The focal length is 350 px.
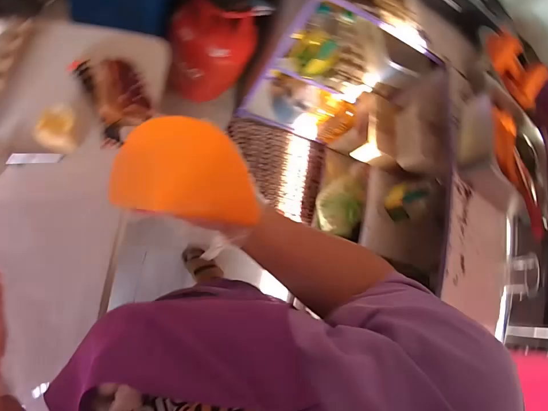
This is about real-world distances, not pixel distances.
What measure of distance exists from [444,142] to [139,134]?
88.6 centimetres

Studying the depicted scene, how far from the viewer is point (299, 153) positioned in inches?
59.67

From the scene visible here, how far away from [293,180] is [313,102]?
33.8 cm

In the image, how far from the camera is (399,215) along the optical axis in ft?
3.333

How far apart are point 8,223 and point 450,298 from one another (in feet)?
2.920

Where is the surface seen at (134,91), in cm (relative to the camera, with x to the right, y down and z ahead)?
(-24.4, -21.1, 57.9)

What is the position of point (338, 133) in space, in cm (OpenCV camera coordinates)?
(27.6, -29.7, 144.1)

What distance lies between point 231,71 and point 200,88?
0.144 meters

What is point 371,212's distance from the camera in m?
1.103

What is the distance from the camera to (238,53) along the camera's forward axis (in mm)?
1078

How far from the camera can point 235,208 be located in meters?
0.360

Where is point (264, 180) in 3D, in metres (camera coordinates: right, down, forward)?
(-0.038, -0.102, 1.439)

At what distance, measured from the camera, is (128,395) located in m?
0.191

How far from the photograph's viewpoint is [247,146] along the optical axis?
1460 mm

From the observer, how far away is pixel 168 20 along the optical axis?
39.25 inches

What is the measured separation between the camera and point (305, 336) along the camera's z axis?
0.234 meters

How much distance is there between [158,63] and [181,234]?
2.463 ft
